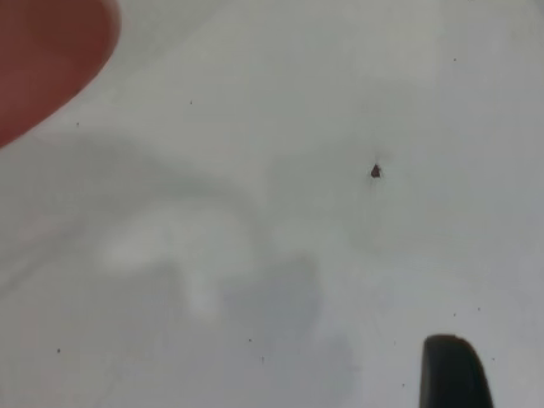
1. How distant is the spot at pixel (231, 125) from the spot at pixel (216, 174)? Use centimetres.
Looks like 1.7 centimetres.
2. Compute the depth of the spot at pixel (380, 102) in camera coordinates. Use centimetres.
26.7 centimetres, roughly.
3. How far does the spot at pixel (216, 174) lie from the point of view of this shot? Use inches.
Estimated at 9.8 inches.
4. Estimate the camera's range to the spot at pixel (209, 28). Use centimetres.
24.6 centimetres, roughly.
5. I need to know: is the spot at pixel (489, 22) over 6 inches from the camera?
yes
